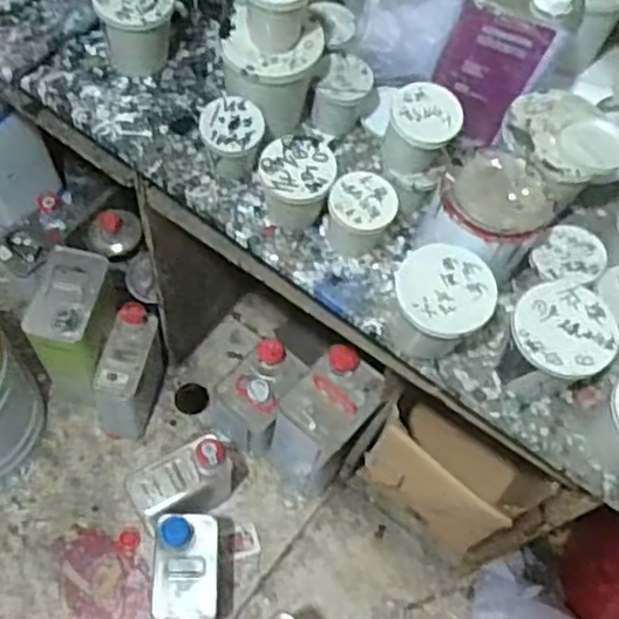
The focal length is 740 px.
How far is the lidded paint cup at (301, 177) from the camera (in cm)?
80.6
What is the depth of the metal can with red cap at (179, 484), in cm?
130.6
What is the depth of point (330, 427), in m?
1.240
